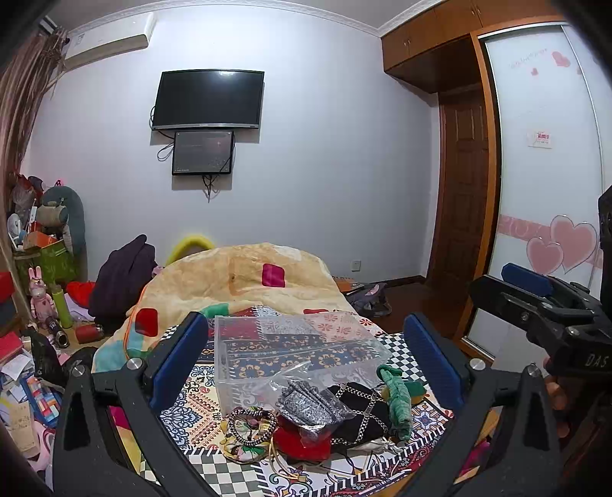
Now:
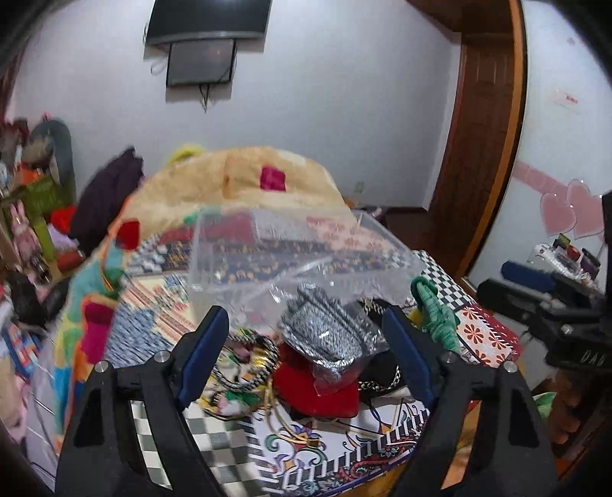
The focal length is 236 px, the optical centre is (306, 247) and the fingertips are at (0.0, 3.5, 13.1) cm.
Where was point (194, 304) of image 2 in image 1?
[216, 388]
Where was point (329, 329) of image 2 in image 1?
[308, 406]
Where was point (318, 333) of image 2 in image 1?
[301, 409]
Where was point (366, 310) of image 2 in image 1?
[341, 392]
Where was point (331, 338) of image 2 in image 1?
[310, 412]
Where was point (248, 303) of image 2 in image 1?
[255, 391]
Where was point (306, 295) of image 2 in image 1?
[293, 386]
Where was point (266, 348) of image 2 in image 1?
[269, 418]
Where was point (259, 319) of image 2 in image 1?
[264, 400]
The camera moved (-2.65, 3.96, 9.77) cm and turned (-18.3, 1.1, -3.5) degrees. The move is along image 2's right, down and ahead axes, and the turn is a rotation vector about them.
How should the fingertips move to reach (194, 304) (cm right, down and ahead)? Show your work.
In image 1: (216, 388)
Lens distortion: too large to triangulate
Depth by eye ≈ 16.7 cm
Right of the camera ≈ -8.8 cm
Down from the camera ≈ 4.5 cm
Offset = (right, down, depth) − fingertips = (-8.8, 4.5, 16.7) − (0.0, 3.5, 13.1) = (-8.8, 1.0, 3.6) cm
Between the fingers? no
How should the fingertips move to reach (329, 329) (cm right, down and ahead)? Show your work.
In image 1: (308, 406)
Lens distortion: large, but it has little effect on this depth
With the camera's turn undone = (308, 406) rotated by (18.3, -1.1, 3.5) degrees = (297, 313)
Parallax in x = 297 − 329 = -32 px
Pixels from centre = 297 − 306 = -9 px
Depth = (focal length × move right − pixels from centre × move ahead) ÷ parallax = (236 × (-2.65) − (-9) × 9.77) ÷ (-32) = (-625.4 − (-87.93)) ÷ (-32) = -537.47 ÷ (-32) = 16.8 cm
Right of the camera ≈ 1.7 cm
Down from the camera ≈ 6.2 cm
Offset = (right, down, depth) − fingertips = (1.7, 6.2, 16.8) − (0.0, 3.5, 13.1) = (1.7, 2.7, 3.7) cm
Between the fingers? no
